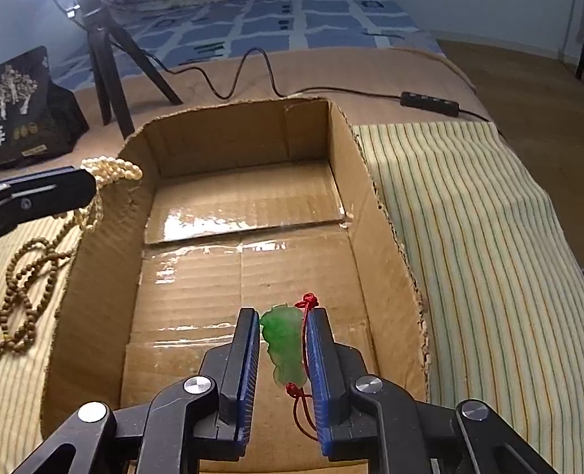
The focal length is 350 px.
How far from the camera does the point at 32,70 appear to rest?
0.309m

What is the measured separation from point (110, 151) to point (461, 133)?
39.0cm

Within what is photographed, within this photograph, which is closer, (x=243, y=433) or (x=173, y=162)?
(x=243, y=433)

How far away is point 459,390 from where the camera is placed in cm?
16.9

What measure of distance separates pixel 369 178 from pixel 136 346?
0.177 m

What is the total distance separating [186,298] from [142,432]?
160 millimetres

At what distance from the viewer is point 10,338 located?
0.201 meters

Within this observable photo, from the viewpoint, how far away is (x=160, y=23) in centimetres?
80.3

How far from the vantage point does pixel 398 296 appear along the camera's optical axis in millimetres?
158

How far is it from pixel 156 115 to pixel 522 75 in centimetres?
148.3

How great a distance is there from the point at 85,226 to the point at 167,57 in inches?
21.12

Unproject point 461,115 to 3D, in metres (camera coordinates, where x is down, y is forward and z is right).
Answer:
(-0.138, 0.346, 0.195)

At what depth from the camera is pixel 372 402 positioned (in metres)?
0.071

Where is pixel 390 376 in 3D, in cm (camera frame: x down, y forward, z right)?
(7.2, 16.3, 5.1)

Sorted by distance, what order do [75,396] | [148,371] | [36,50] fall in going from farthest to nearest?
[36,50] → [148,371] → [75,396]

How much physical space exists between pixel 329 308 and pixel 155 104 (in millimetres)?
381

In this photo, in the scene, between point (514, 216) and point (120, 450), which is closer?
point (120, 450)

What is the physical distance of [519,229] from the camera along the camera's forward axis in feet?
0.762

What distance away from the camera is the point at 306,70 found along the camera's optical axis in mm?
438

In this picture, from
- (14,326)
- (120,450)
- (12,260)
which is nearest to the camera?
(120,450)

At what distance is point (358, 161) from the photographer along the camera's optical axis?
0.212 meters

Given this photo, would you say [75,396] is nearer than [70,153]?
Yes

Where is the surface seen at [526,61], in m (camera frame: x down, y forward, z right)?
(-0.846, 1.241, 1.152)
